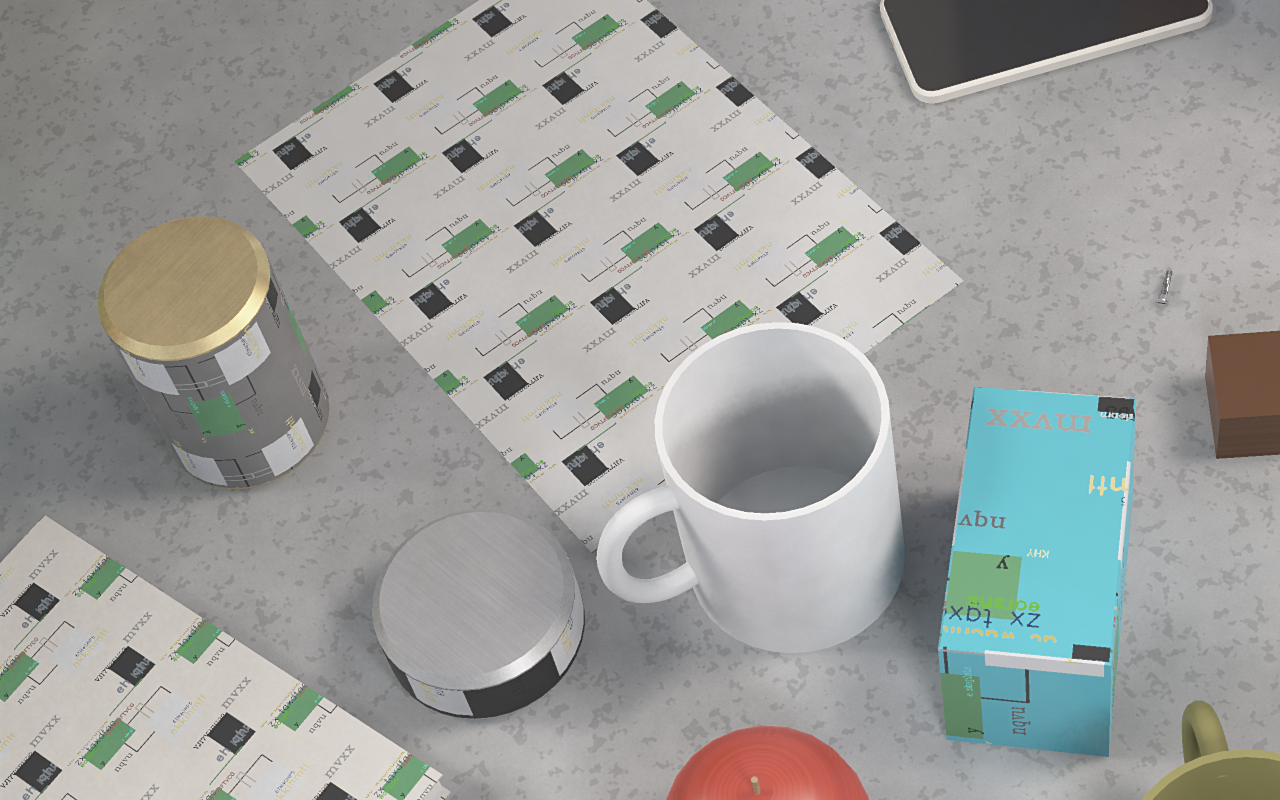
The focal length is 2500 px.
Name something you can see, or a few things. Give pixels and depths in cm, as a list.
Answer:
- can (215, 351): 102.7 cm

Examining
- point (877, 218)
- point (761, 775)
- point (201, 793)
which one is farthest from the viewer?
point (877, 218)

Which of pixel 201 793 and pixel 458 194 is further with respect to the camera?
pixel 458 194

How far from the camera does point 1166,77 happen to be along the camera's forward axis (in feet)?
3.83

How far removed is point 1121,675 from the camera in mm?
1002

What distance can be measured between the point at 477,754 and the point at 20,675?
20.0 cm

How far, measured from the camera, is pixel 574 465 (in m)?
1.09

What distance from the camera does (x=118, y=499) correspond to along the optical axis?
1120 millimetres

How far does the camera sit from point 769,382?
1.02m

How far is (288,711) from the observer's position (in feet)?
3.37

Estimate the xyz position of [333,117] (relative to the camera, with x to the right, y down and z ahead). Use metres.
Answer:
(-0.151, -0.139, 1.228)

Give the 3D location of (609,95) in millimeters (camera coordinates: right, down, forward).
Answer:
(-15, -147, 1210)

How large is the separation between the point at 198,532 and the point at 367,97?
0.825ft

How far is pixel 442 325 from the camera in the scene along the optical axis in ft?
3.77

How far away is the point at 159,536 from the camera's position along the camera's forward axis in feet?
3.63

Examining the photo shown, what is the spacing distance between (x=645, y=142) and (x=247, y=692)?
33.3cm
